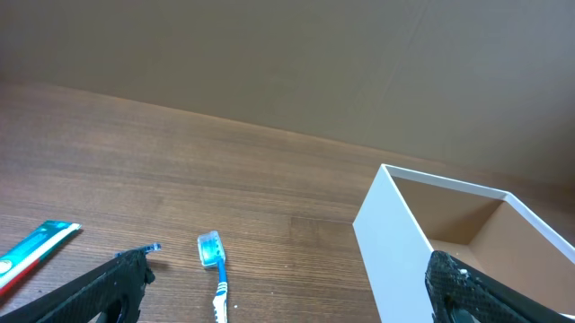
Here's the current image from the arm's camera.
Operator: To line up the gripper with the teal toothpaste tube, which way, left or right, should the teal toothpaste tube be moved in the camera's view?
Robot: Right
Operator: To slide the teal toothpaste tube away from the centre of the photo, which side of it should I push, left or right?
Robot: Right
